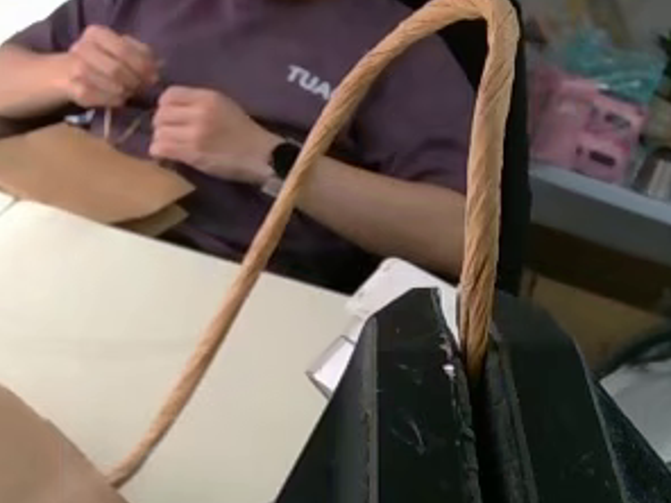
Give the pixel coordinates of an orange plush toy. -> This image doesn't seem to have an orange plush toy in it.
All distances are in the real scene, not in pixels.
Between the point at (293, 84) and the point at (470, 370), what's the distance? Round it. -> Close to 0.88 metres.
From where this photo was taken, how far away is the point at (635, 454)? Round it. -> Approximately 0.07 metres.
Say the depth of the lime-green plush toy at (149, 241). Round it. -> There isn't a lime-green plush toy in this view.
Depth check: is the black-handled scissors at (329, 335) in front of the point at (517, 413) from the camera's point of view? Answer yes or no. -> The camera can't see the black-handled scissors from here.
Please tell me the depth of the purple shirt at (293, 82) as seen from the camera. Round it. -> The camera is 0.94 metres from the purple shirt at (293, 82).
